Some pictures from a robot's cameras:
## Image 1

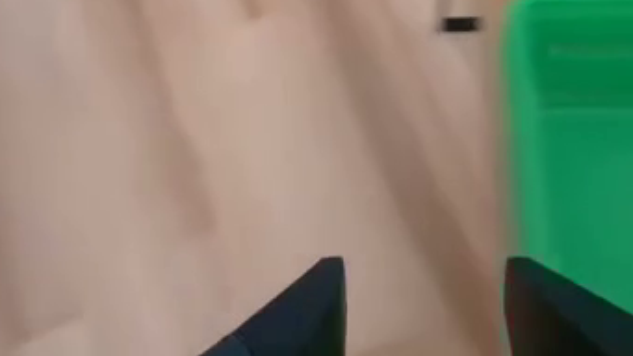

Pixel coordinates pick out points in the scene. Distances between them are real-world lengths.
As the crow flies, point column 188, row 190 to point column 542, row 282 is 32.9 cm.
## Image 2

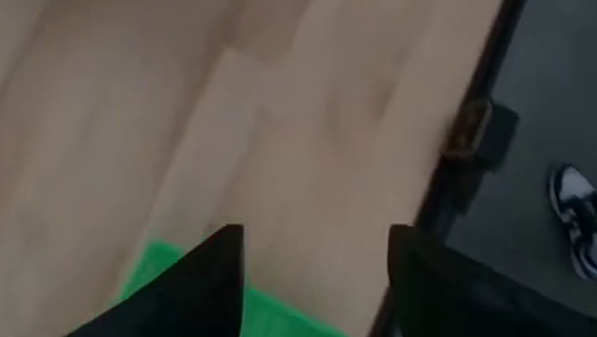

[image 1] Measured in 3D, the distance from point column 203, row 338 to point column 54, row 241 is 11.7 cm.
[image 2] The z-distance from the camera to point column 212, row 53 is 38.5 cm.
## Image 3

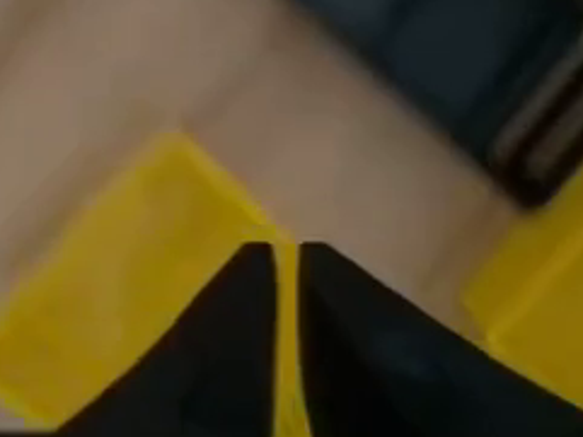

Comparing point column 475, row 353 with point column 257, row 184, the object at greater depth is point column 257, row 184.
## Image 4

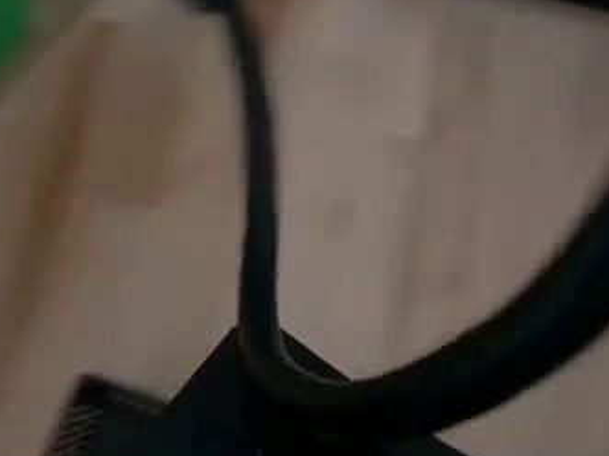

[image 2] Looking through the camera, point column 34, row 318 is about 35.2 cm away.
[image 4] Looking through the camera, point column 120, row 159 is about 43.9 cm away.
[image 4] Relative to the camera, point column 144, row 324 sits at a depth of 40.1 cm.
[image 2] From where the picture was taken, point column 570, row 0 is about 139.8 cm away.
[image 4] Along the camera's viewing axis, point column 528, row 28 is 54.8 cm out.
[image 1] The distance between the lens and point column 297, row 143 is 40.0 cm.
